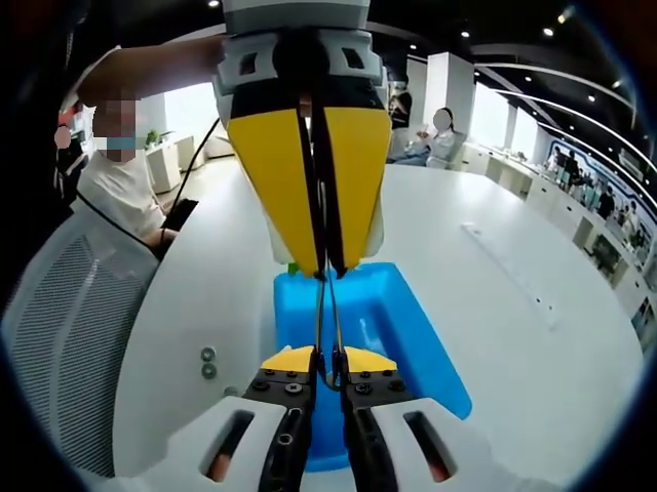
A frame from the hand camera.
Looking at the blue container @ (411, 328) and the spot at pixel (440, 170), the camera sits closer to the blue container @ (411, 328).
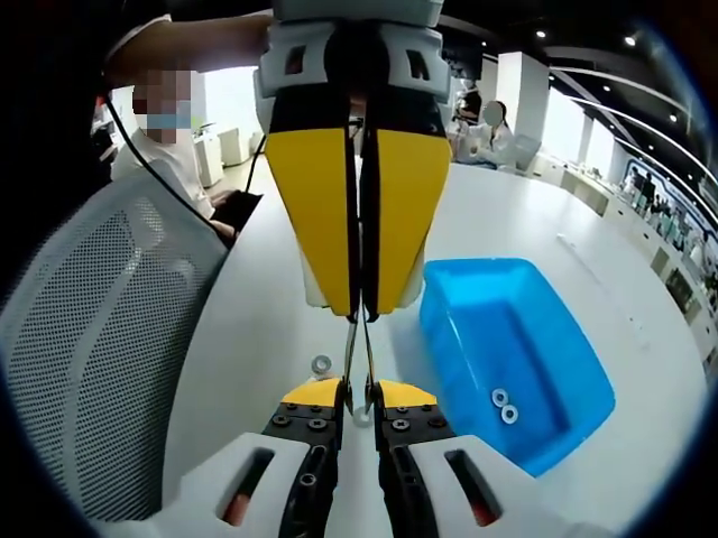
Looking at the spot at pixel (177, 300) and the spot at pixel (387, 378), the camera sits closer to the spot at pixel (387, 378).
